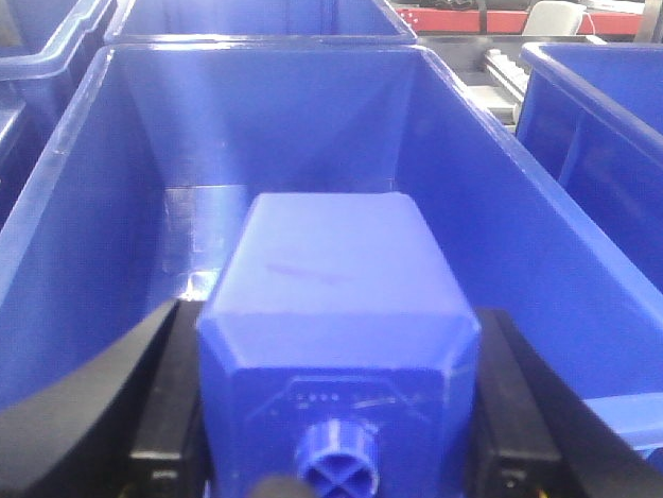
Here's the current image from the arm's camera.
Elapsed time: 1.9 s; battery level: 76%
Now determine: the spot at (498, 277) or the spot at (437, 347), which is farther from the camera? The spot at (498, 277).
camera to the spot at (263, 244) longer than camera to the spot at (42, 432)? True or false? True.
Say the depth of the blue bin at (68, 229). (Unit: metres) 0.35 m.
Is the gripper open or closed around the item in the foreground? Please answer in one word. Closed
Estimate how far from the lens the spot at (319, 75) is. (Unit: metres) 0.58 m.
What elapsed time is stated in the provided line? 1.9 seconds
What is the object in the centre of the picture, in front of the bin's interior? It is a blue, faceted, block-like plastic object with a round recess on its front.
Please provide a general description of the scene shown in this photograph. The photograph looks toward an open, dark blue bin with smooth walls, with other blue containers around it. A lighter blue, faceted object with a recessed round feature on its front is at the centre, between dark, blurred gripper parts. Red and white items are partly visible in the background at the upper right.
